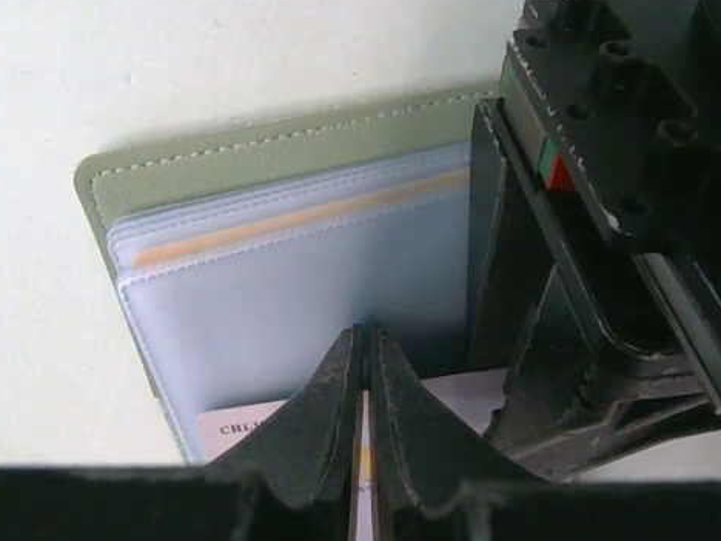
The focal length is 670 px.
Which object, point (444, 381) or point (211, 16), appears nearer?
point (211, 16)

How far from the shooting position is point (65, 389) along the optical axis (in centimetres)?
16.0

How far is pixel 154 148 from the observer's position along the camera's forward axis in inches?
5.42

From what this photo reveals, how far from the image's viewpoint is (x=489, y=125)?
12.4 centimetres

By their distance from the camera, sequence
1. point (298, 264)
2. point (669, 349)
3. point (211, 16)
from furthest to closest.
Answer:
point (298, 264)
point (211, 16)
point (669, 349)

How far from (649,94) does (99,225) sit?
0.110 m

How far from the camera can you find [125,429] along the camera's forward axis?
0.167 m

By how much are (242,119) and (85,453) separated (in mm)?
95

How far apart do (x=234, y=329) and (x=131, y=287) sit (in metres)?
0.025

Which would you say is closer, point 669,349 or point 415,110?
point 669,349

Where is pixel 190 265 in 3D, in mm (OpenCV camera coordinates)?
(-37, -1, 145)

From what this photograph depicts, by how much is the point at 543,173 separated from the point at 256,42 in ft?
0.211

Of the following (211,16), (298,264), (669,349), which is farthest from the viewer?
(298,264)

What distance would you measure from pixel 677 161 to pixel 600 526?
63 mm

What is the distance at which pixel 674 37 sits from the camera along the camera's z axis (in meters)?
0.098

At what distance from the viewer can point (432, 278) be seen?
0.156 m

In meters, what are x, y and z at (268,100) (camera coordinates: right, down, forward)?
(-0.019, -0.035, 0.137)

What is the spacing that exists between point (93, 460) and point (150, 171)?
7.9cm

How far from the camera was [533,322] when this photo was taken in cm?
10.7

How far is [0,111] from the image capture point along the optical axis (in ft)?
0.430

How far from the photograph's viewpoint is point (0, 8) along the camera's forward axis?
123mm

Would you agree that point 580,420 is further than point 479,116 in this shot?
No

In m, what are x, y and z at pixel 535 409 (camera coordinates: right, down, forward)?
(0.029, 0.023, 0.111)
